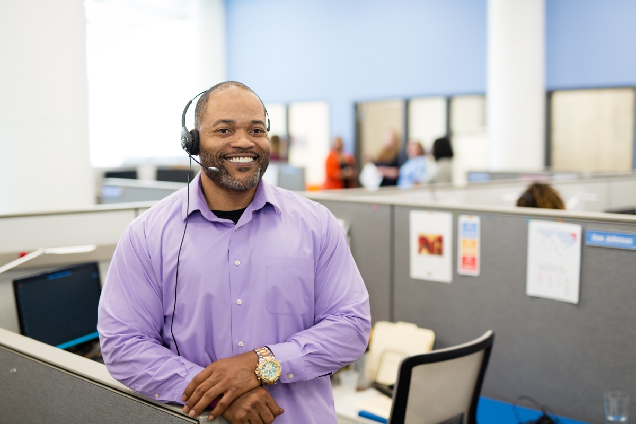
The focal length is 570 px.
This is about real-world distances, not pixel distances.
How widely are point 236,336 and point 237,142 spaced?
414mm

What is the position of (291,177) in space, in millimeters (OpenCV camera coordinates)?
(-275, -351, 5820)

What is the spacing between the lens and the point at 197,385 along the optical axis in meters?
1.06

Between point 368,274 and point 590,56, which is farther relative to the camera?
point 590,56

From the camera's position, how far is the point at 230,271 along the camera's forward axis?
1.21 m

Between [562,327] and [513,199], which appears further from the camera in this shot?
[513,199]

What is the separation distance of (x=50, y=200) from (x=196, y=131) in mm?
1812

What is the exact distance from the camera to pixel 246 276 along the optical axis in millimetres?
1217

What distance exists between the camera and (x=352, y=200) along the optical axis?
2312mm

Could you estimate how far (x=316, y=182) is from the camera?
9008mm

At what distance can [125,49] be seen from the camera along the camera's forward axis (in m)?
9.45

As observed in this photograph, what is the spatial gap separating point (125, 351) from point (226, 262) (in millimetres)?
266

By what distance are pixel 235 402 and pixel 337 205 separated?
1392 mm

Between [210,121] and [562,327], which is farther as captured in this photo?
[562,327]

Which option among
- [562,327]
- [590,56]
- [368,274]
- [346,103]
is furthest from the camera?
[346,103]

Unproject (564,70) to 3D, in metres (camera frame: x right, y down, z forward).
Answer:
(2.88, -1.66, 6.64)

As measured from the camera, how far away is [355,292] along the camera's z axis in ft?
4.18

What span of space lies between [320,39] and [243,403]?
8.28 metres

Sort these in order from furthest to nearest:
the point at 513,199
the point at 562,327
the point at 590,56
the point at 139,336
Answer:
1. the point at 590,56
2. the point at 513,199
3. the point at 562,327
4. the point at 139,336

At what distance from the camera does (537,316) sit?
181 centimetres

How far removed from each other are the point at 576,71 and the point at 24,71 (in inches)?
235

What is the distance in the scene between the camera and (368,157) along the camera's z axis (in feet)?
27.1

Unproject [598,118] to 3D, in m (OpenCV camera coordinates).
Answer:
(3.22, -1.07, 6.52)
